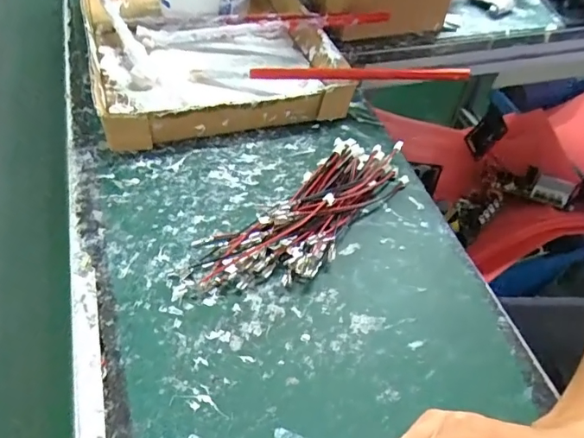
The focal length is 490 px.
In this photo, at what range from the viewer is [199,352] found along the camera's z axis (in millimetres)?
305

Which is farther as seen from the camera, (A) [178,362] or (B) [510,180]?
(B) [510,180]

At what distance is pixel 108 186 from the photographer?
39.5 centimetres

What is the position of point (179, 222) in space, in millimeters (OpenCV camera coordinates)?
(-87, 3, 374)

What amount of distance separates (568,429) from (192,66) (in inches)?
17.43

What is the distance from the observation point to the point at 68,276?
33.8 cm

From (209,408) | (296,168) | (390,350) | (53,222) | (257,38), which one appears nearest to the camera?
(209,408)

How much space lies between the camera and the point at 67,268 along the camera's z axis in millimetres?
343

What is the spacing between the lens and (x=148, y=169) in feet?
1.349

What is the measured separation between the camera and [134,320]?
0.316 m

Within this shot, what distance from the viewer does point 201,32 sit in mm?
537

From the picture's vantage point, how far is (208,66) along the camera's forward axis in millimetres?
506

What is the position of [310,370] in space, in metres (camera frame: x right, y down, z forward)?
(0.012, 0.095, 0.303)

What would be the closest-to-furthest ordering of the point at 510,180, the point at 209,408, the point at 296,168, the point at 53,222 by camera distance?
the point at 209,408, the point at 53,222, the point at 296,168, the point at 510,180

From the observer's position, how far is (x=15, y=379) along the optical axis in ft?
0.964

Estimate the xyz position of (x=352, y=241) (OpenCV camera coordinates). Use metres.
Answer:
(0.046, 0.017, 0.374)

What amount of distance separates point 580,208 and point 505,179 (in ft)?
0.492

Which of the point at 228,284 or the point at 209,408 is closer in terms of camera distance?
the point at 209,408

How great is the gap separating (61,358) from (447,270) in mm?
271

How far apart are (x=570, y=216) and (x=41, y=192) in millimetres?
930

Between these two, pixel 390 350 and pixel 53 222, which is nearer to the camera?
pixel 390 350

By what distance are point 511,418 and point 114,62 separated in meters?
0.479

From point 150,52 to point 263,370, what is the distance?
0.378m
